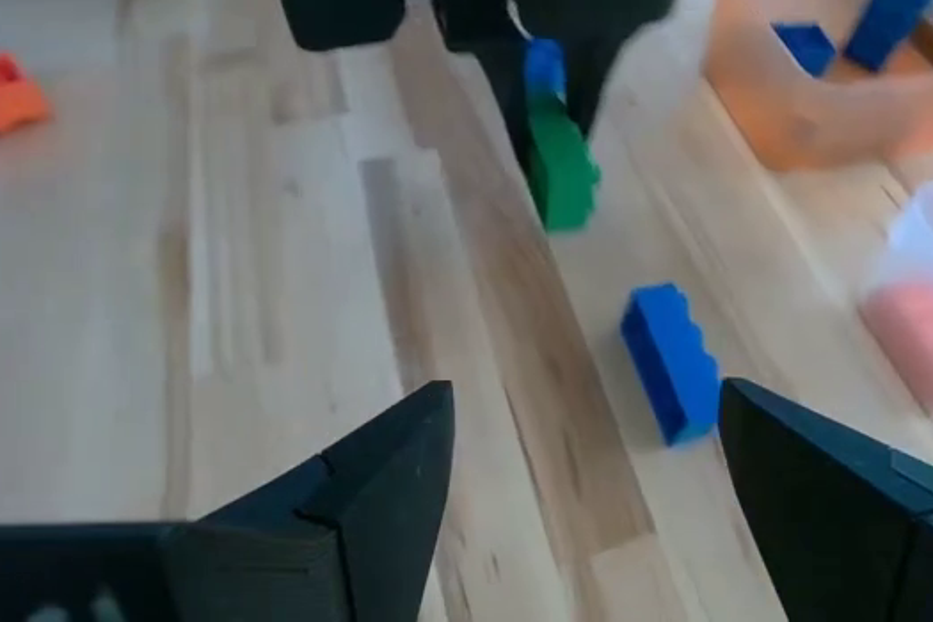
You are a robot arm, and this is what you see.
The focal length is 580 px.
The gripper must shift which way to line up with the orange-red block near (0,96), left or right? Left.
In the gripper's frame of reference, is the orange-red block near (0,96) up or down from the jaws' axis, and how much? Up: 5.2 centimeters.
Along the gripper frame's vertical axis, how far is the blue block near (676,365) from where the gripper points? Down: 5.2 centimeters.
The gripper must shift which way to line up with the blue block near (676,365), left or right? Right.
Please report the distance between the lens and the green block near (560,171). 25.8 centimeters.
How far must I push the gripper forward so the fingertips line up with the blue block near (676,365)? 11.9 centimeters.
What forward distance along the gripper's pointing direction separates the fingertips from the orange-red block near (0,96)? 21.9 centimeters.
